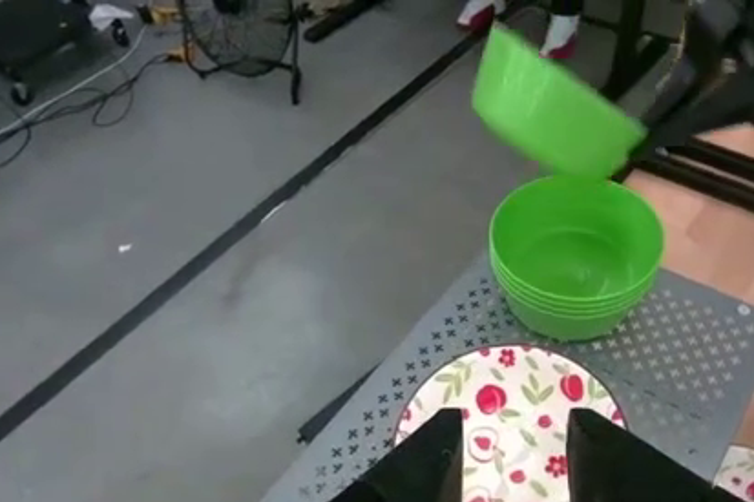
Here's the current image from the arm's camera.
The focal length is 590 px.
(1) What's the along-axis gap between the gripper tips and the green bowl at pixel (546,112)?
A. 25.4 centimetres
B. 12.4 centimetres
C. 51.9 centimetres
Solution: A
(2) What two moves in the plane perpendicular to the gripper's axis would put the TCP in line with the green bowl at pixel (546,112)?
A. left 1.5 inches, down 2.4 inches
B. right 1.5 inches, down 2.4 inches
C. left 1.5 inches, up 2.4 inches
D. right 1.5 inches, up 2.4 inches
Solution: D
